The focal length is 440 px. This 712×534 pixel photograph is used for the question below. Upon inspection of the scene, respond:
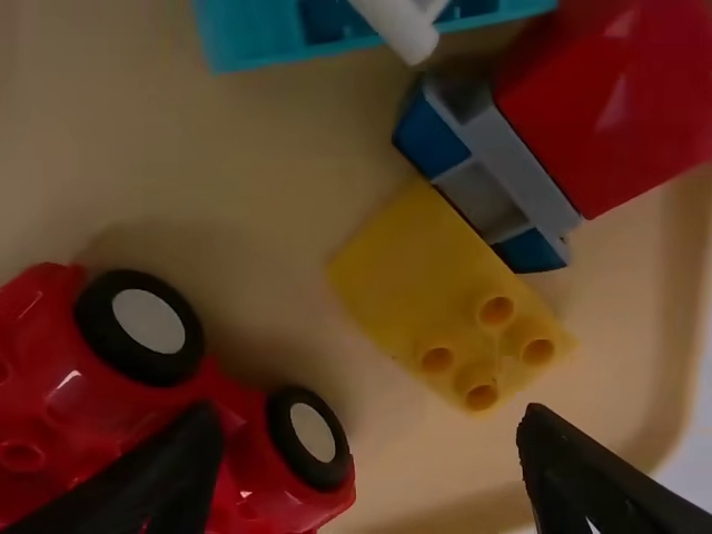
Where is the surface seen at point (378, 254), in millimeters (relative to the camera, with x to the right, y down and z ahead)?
(3, -4, 98)

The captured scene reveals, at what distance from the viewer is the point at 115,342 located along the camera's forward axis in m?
0.078

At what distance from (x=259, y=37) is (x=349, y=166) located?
36 mm

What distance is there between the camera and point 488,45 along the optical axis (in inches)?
3.40

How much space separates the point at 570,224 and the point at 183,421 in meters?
0.084

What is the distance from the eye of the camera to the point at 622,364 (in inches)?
5.23

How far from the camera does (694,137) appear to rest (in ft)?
0.255

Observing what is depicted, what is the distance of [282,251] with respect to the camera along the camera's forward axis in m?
0.102

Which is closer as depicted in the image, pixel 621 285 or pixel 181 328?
pixel 181 328

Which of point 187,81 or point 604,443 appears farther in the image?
point 604,443

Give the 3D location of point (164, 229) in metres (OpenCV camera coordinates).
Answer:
(-0.045, -0.009, 0.096)

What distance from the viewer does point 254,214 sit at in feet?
0.318

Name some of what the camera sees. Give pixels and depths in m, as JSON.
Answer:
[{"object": "red car", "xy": [67, 427], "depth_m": 0.076}, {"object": "yellow block", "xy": [428, 294], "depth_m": 0.093}]

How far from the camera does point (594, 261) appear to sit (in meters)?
0.115

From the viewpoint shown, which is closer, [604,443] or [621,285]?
[621,285]

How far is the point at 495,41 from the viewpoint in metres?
0.086

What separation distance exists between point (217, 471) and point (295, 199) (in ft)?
0.199

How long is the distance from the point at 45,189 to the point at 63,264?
17 mm
